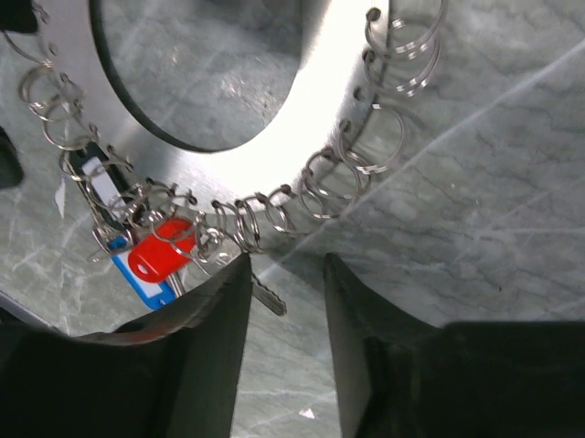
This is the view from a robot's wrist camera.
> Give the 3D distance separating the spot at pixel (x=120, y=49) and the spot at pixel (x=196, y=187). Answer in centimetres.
Around 6.2 centimetres.
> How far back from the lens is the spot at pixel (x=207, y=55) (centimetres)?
The camera is 13.2 centimetres from the spot at pixel (x=207, y=55).
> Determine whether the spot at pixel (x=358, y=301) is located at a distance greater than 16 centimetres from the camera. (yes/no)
no
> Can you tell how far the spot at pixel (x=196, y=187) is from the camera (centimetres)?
It's 15.7 centimetres away.
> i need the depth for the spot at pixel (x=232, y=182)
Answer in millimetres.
It's about 150 millimetres away.
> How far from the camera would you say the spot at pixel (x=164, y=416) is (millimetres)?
Looks like 63 millimetres.
